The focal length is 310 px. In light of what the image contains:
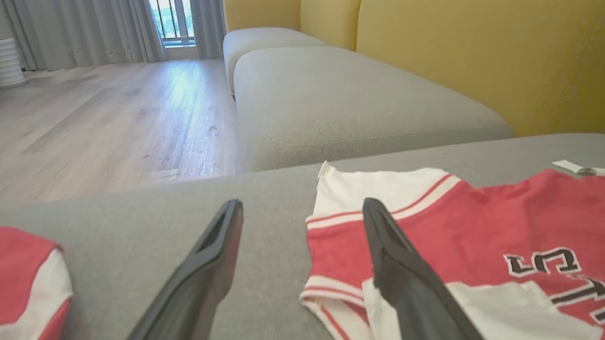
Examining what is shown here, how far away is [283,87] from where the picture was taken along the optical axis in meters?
0.81

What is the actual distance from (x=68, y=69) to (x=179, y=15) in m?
1.21

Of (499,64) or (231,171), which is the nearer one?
(499,64)

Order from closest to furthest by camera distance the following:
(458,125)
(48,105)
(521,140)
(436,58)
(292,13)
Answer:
(521,140)
(458,125)
(436,58)
(48,105)
(292,13)

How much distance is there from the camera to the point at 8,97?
2113mm

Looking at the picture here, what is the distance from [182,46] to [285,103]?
10.085ft

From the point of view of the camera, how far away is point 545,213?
27.3cm

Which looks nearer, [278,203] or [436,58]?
[278,203]

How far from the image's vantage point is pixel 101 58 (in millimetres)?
3085

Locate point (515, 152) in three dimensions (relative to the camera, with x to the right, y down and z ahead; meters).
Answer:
(0.297, -0.025, 0.425)

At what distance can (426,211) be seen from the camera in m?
0.28

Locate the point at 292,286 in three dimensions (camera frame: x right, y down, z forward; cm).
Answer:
(-0.7, 8.4, 21.6)

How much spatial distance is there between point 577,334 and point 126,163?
1358mm

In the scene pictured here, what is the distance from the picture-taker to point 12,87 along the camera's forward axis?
2366 mm

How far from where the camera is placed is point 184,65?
2.99 metres

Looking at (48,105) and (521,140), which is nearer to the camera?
(521,140)

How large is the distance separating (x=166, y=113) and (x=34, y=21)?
2.27m

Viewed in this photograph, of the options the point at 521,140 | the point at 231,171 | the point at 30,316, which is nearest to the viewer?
the point at 30,316

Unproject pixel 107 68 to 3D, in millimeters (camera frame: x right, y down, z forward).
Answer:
(-1864, -969, 2925)

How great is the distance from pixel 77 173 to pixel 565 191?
1.41 m

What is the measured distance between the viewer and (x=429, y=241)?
0.24 m

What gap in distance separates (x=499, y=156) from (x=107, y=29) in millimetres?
3632

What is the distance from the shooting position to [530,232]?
0.814 feet
